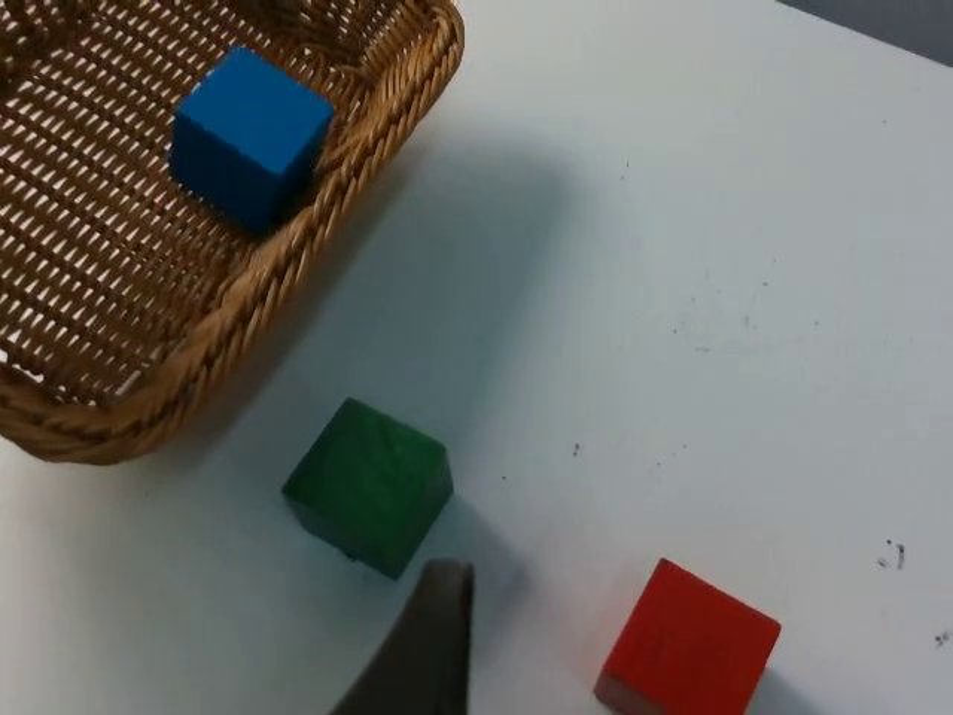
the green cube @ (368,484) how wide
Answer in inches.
Approx. 2.5 in
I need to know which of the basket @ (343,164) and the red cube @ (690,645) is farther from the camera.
The basket
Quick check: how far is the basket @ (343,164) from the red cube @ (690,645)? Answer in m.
Approx. 0.250 m
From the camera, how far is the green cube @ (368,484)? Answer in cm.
Approx. 36.1 cm
